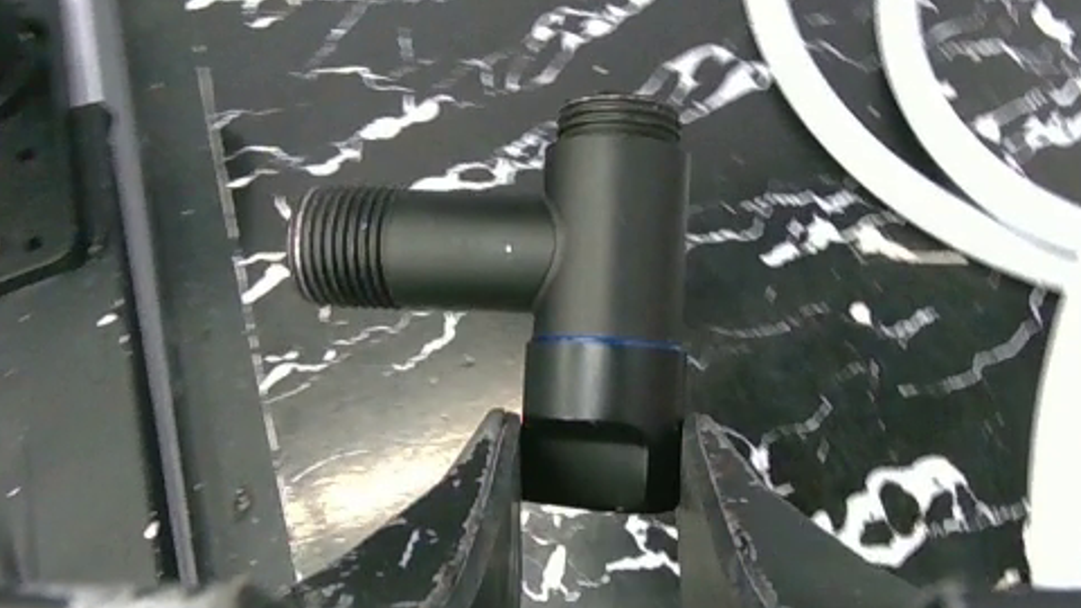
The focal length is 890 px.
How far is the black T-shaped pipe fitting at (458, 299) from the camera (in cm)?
14.2
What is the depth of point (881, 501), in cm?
26.3
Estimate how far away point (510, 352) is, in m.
0.29
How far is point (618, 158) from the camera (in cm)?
13.3
